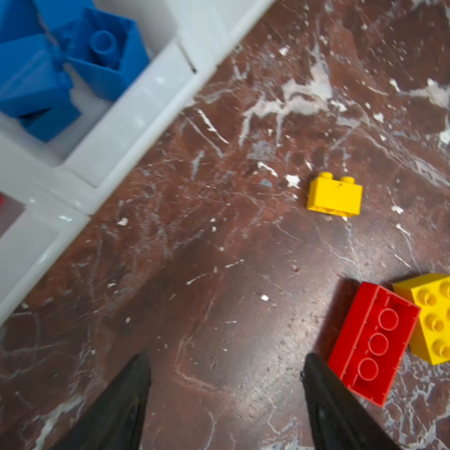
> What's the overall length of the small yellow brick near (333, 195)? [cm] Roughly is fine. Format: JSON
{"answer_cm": 4}
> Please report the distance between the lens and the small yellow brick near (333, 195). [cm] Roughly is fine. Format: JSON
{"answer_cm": 17}
